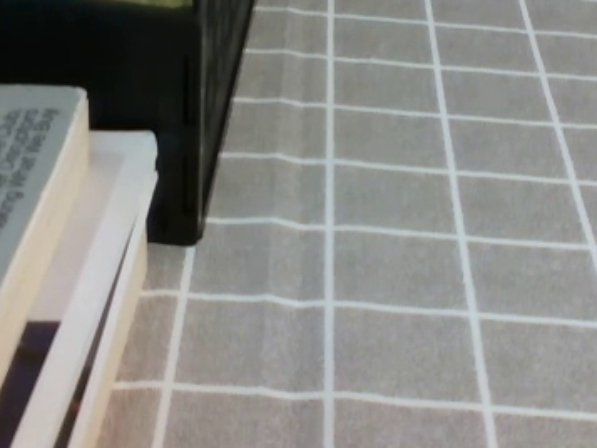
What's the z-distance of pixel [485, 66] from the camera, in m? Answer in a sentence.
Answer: Pixel [485, 66] appears at a camera distance of 0.479 meters.
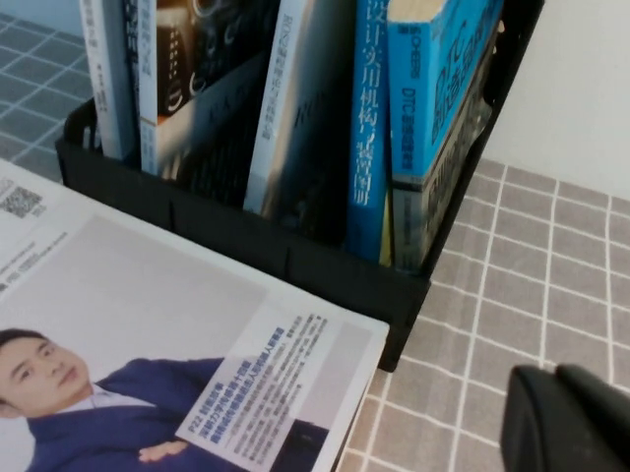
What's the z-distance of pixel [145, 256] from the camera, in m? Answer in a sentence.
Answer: Pixel [145, 256] appears at a camera distance of 0.382 meters.
